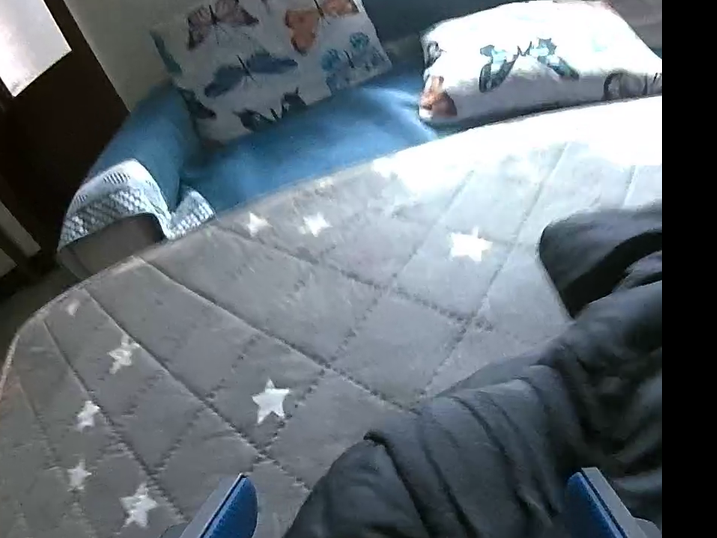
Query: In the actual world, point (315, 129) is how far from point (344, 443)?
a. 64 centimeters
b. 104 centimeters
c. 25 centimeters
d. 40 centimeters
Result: b
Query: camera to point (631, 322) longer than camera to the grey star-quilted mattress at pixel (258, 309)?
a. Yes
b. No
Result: b
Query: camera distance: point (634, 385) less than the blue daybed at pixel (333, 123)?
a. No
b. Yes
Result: b
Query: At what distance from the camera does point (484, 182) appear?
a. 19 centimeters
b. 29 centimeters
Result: b
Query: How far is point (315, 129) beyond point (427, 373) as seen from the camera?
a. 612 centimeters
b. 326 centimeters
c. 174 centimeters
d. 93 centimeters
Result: d
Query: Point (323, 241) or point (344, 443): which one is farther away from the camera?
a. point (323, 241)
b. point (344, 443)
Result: a
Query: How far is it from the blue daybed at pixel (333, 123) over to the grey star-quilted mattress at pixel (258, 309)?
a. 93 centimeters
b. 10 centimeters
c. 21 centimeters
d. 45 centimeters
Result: a
